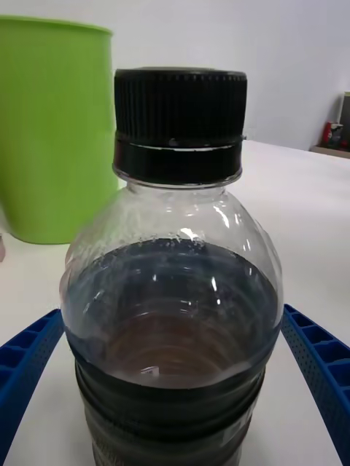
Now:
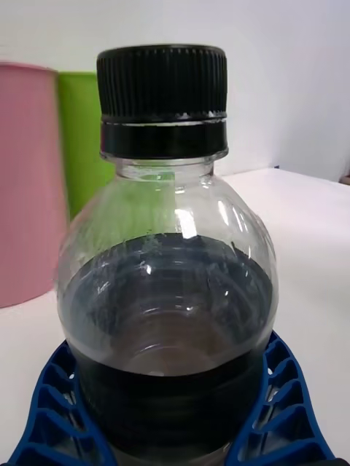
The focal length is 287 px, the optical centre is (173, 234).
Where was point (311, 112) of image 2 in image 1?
[276, 77]
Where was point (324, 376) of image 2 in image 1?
[280, 359]
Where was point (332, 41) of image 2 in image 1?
out of view
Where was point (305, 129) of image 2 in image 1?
[271, 96]
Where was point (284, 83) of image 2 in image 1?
[246, 45]
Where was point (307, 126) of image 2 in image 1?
[273, 92]
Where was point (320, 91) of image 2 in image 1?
[284, 54]
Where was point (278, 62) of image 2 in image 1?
[237, 21]
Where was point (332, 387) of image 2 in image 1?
[289, 371]
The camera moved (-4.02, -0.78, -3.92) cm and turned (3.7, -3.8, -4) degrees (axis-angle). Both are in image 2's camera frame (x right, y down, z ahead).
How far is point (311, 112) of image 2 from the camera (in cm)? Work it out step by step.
Match in image 1: (276, 77)
Lens distortion: small
With the camera's turn undone = (276, 77) rotated by (-3.7, 3.8, 4) degrees = (304, 104)
Parallax in y = 104 - 112 = -8 px, too small to triangulate
Estimated depth ≈ 97.3 cm
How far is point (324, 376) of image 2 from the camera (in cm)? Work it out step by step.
Match in image 1: (280, 359)
Lens distortion: small
With the camera's turn undone = (280, 359) rotated by (-3.7, 3.8, 4) degrees = (296, 394)
Parallax in x = 296 - 324 = -28 px
Pixels from centre = 296 - 173 = 123 px
Depth = (focal length · move right - pixels from centre · move ahead) / parallax = (287 · (-4.02) - 123 · (-3.92)) / (-28) = (-1153.74 - (-482.16)) / (-28) = -671.58 / (-28) = 24.0 cm
